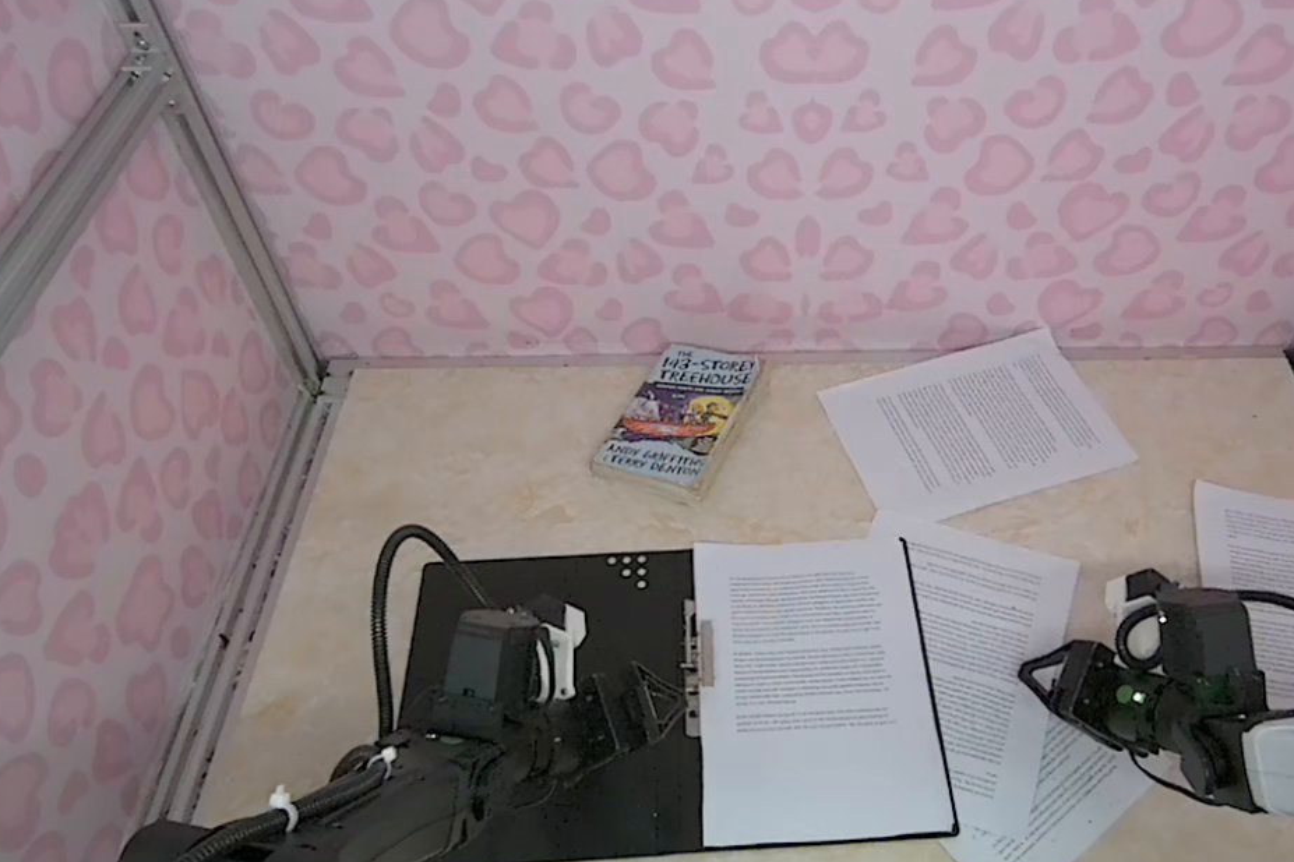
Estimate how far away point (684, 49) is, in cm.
98.4
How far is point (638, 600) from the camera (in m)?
1.032
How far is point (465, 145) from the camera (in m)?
1.058
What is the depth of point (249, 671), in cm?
99.8
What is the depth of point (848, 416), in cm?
118.5
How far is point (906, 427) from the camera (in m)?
1.167
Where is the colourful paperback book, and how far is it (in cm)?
(672, 428), 113.3 cm
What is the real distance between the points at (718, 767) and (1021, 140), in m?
0.683
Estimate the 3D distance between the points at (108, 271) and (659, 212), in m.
0.516
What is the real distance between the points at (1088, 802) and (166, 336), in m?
0.953
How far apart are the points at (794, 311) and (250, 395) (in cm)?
62.0
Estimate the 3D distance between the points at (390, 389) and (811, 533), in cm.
52.5
